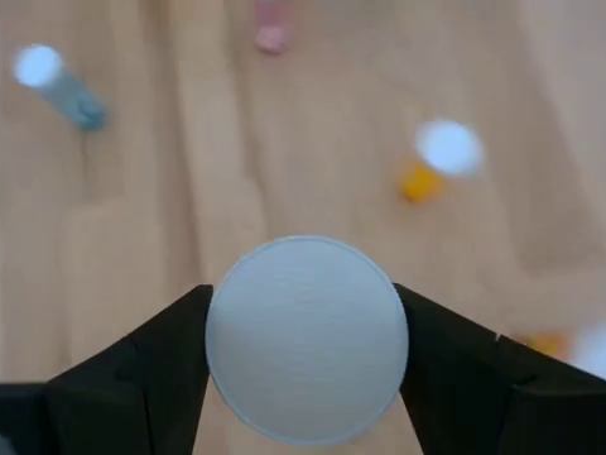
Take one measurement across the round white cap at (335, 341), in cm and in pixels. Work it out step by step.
Real size ≈ 4.3 cm
Opposite edges: (206, 341), (408, 341)
Size in the image = 408 - 206 = 202 px
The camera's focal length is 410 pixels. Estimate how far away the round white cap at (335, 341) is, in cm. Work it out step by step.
Distance = focal length * real size / size in the image = 410 * 4.3 / 202 = 8.7 cm
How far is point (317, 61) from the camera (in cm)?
27.9
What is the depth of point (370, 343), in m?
0.085
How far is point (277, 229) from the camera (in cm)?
25.7
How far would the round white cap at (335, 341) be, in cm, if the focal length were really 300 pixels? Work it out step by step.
Distance = focal length * real size / size in the image = 300 * 4.3 / 202 = 6.4 cm
